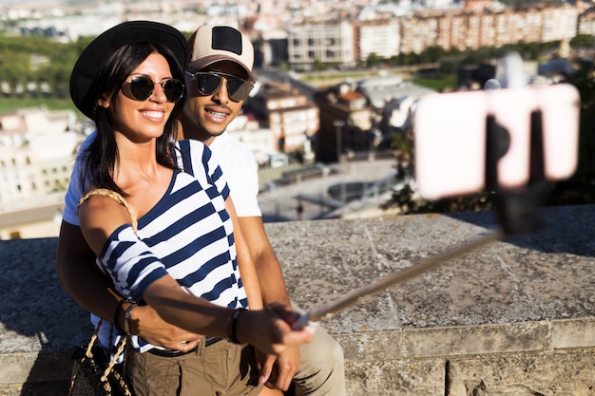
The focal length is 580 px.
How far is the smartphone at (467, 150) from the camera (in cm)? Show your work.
Edges: (414, 148), (578, 135)
True size parallel to the image plane ~ 25.1 cm
Apparent size = sqrt((578 - 414)**2 + (148 - 135)**2) = 165 px
Distance from the camera = focal length * true size / apparent size = 580 * 25.1 / 165 = 88.2 cm
